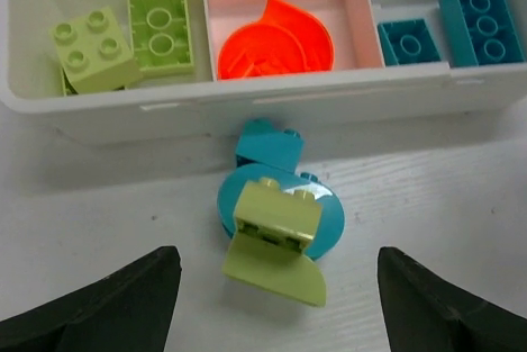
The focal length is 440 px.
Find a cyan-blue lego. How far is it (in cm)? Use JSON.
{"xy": [476, 17], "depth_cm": 26.2}
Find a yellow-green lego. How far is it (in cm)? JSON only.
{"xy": [98, 61], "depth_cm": 20.3}
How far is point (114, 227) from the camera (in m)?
0.233
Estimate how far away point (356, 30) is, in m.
0.256
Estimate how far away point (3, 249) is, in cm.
22.4
